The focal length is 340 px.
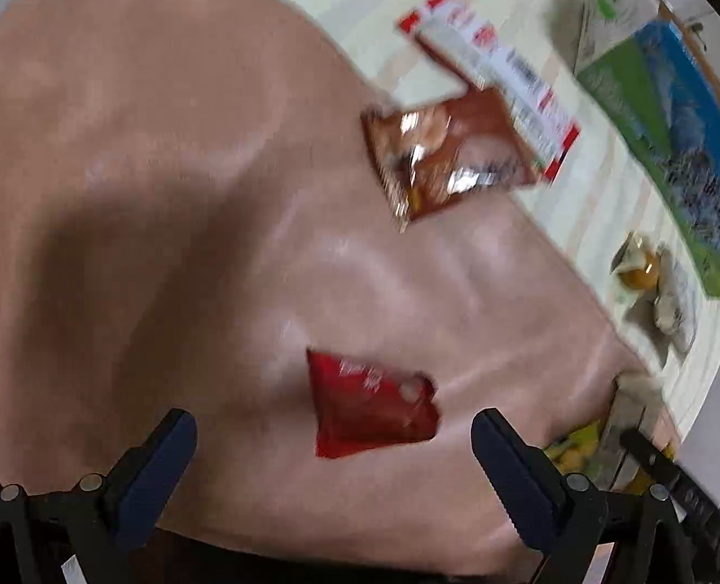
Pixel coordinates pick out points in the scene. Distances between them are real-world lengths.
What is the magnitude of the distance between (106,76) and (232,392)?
230mm

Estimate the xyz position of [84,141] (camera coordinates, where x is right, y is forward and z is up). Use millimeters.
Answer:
(-169, 145, 101)

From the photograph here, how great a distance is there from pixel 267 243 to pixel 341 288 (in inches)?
1.89

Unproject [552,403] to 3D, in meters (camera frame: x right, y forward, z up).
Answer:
(0.154, 0.225, -0.084)

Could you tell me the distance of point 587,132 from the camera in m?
0.205

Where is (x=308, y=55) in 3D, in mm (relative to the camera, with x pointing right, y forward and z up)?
(-29, 174, 152)

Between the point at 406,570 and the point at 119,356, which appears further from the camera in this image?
the point at 406,570

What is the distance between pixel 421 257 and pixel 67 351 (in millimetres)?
229

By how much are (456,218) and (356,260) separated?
0.218 feet

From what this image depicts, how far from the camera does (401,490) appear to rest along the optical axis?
20.5 cm

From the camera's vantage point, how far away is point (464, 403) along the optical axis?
0.209 m

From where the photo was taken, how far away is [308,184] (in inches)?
7.04

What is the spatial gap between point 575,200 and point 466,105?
107mm

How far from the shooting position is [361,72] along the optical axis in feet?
0.604

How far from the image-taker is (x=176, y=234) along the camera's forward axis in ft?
0.549

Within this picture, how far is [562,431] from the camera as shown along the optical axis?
0.232 m

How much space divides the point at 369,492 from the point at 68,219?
26.8cm

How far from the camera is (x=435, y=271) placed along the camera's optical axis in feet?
0.653

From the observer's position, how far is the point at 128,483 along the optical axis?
0.059 meters
